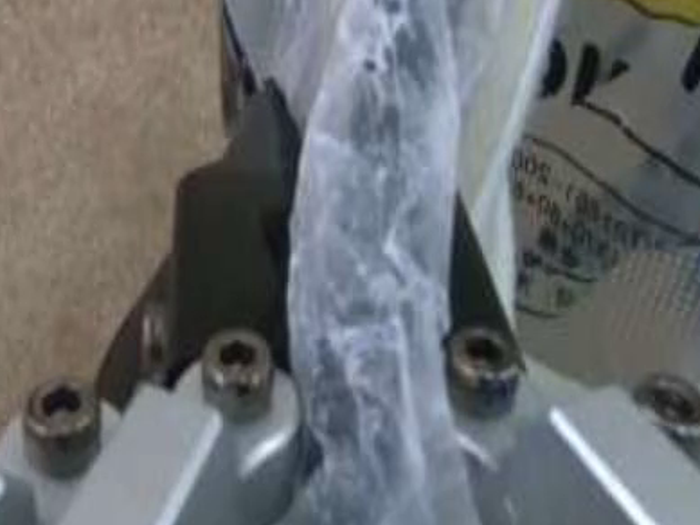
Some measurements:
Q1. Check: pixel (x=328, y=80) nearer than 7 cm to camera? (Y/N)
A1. N

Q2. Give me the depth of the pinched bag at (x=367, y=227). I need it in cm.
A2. Maybe 11.2 cm.

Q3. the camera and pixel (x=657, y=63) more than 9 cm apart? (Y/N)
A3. Y

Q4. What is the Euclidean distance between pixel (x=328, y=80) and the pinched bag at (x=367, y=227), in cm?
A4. They're about 1.7 cm apart.

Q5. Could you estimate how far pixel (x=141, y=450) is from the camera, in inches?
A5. 3.4 in from the camera.

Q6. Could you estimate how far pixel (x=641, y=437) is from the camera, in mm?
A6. The depth is 93 mm.

